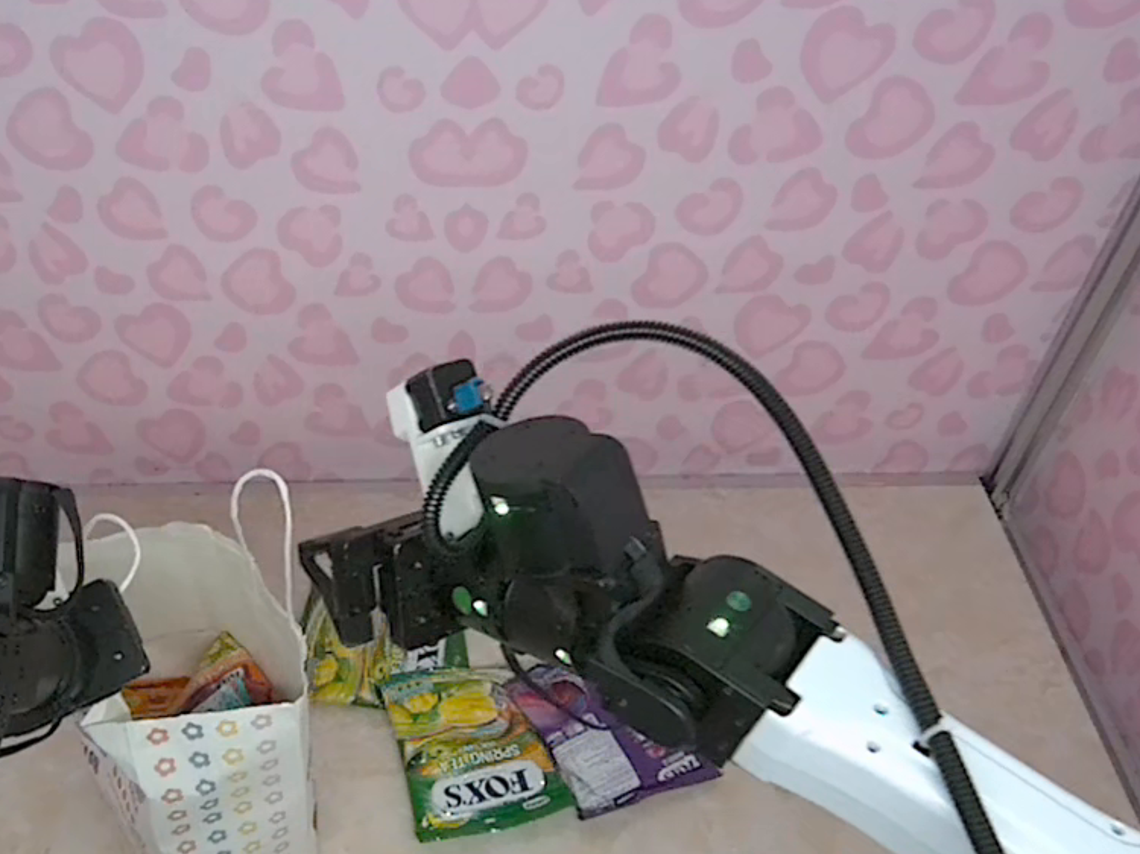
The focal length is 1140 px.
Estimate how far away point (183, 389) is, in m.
1.16
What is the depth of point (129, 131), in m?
0.96
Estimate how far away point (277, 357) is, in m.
1.14
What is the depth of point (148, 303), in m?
1.08
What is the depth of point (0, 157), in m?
0.97
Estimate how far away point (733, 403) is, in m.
1.20
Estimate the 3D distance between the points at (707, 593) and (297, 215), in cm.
65.7
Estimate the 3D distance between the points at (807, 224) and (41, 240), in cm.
69.6
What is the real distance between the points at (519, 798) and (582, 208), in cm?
52.8
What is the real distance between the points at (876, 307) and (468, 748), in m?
0.59
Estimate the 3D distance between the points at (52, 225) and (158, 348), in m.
0.15
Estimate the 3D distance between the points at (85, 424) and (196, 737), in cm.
56.4
